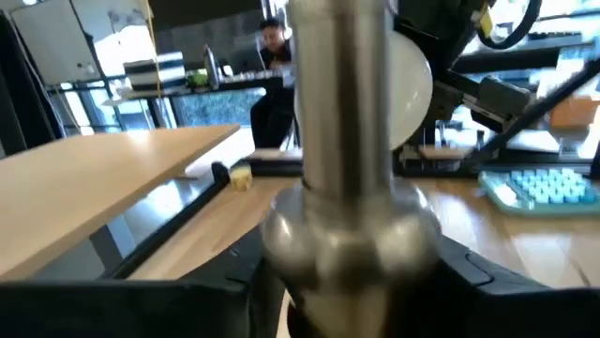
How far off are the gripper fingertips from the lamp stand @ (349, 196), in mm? The lamp stand @ (349, 196) lies roughly 48 millimetres from the fingertips.
